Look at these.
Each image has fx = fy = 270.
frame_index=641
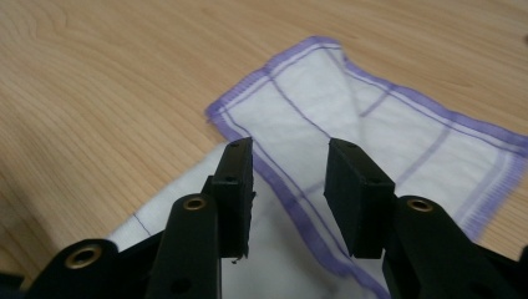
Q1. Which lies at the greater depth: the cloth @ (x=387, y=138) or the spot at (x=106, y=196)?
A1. The cloth @ (x=387, y=138).

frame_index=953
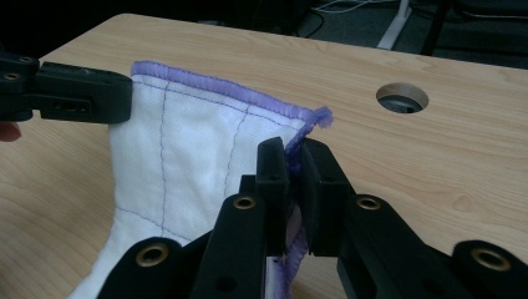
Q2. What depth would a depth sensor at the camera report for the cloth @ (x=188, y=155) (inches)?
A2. Roughly 5.1 in.

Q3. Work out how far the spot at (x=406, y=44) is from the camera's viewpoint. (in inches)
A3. Roughly 55.4 in.

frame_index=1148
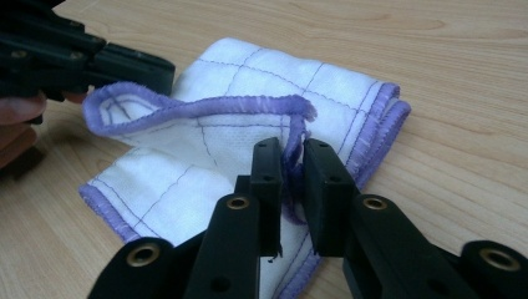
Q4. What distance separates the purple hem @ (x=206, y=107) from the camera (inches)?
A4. Roughly 4.5 in.

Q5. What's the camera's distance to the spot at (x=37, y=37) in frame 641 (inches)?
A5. Roughly 9.6 in.

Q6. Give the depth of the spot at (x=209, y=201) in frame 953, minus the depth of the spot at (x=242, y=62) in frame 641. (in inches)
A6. -3.8 in.

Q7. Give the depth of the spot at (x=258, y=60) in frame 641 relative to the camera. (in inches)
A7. Roughly 8.8 in.

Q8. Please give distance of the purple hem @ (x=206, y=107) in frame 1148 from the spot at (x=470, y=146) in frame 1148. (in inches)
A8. Roughly 5.3 in.

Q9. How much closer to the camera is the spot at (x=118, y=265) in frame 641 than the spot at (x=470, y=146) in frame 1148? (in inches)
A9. 3.1 in.

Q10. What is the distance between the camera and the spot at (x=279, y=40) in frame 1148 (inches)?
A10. Roughly 9.2 in.

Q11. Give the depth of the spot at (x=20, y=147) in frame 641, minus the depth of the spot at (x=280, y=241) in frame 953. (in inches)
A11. 3.8 in.

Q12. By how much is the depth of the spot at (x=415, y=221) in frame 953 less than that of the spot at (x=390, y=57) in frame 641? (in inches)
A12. 1.4 in.

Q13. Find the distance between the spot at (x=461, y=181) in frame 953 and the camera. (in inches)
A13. Roughly 8.2 in.

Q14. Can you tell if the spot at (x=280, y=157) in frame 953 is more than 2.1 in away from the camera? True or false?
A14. True.

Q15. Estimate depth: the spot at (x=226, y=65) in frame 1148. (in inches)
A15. Roughly 6.9 in.

